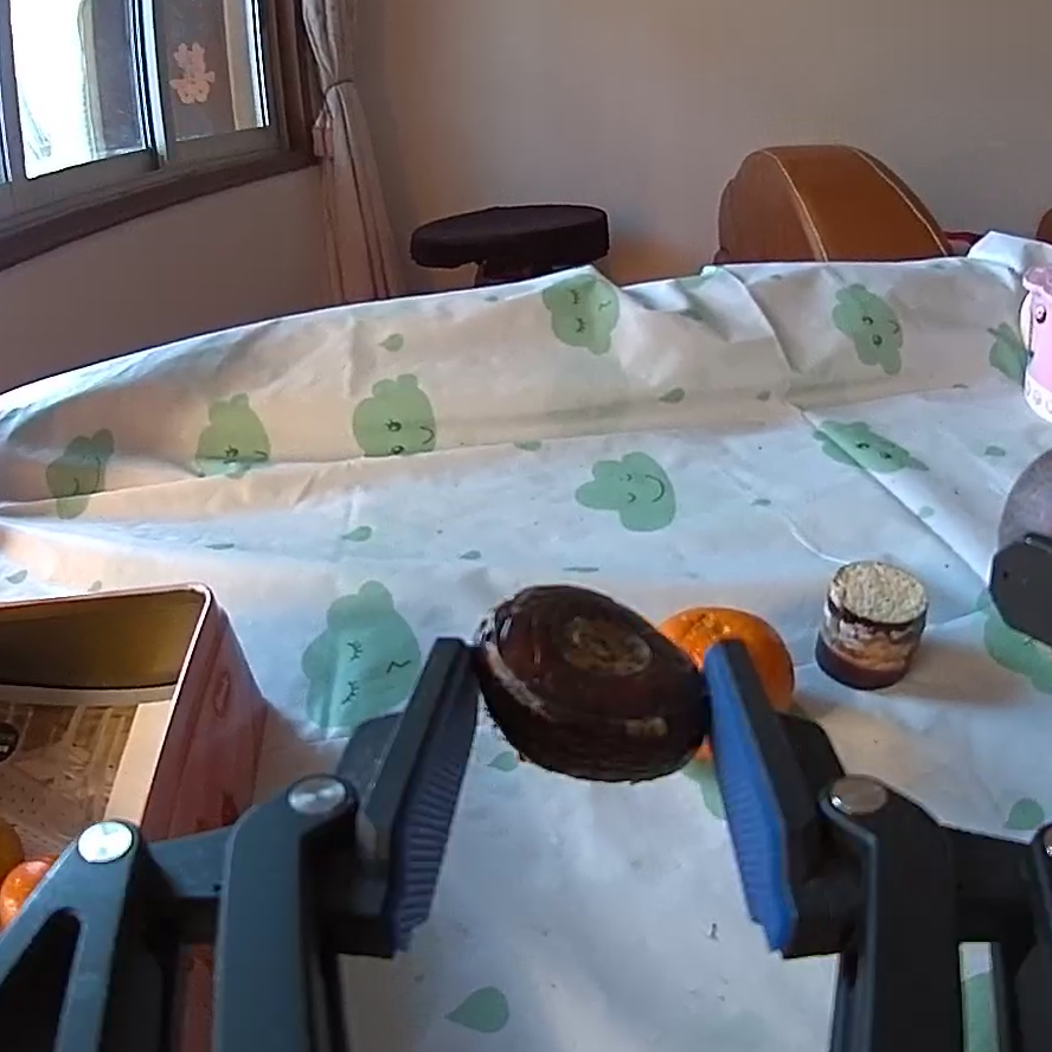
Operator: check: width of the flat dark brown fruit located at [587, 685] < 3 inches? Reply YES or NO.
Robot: YES
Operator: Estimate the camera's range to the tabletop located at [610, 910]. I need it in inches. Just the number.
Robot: 6.0
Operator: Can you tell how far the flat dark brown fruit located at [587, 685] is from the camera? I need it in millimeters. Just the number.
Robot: 108
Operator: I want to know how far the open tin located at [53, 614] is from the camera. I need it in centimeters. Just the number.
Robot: 19.6
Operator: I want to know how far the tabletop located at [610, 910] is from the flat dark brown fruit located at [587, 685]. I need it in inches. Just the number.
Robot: 3.4
